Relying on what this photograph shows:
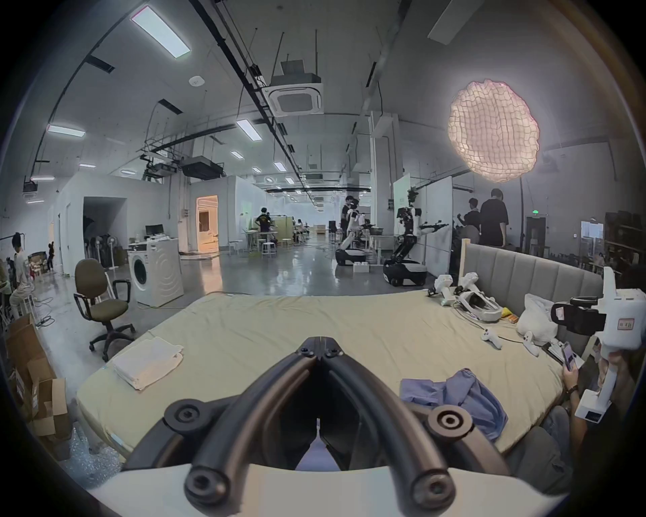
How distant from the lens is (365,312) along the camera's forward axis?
990 millimetres

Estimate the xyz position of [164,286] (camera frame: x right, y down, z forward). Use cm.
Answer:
(-207.9, 35.4, 192.0)

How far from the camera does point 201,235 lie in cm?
655.6

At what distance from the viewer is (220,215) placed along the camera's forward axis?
21.141 feet

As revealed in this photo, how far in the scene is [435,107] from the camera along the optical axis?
13.879 ft

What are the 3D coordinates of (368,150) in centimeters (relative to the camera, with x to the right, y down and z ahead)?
(176.1, -425.6, 654.6)

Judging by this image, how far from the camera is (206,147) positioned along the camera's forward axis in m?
5.579

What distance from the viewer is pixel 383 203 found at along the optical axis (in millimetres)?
5966

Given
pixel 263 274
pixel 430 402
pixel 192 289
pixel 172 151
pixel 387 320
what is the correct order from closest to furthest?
pixel 430 402, pixel 387 320, pixel 192 289, pixel 263 274, pixel 172 151

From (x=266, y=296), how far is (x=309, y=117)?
22.953 ft

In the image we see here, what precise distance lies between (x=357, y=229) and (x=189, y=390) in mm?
4125

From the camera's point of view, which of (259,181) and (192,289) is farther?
(259,181)

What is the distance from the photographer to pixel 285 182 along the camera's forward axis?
298.98 inches

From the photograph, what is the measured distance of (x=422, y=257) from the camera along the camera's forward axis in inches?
143.48

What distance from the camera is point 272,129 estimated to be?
409.5 cm

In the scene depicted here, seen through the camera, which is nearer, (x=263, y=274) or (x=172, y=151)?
(x=263, y=274)

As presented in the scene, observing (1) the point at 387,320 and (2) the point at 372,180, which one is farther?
(2) the point at 372,180

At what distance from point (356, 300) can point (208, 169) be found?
7100 millimetres

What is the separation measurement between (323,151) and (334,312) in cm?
848.8

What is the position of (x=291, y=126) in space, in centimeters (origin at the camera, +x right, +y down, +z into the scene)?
(-125.2, -516.5, 619.3)

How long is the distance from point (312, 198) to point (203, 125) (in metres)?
5.281

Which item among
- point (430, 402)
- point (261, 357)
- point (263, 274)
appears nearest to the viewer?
point (430, 402)

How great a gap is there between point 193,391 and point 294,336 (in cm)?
45.6
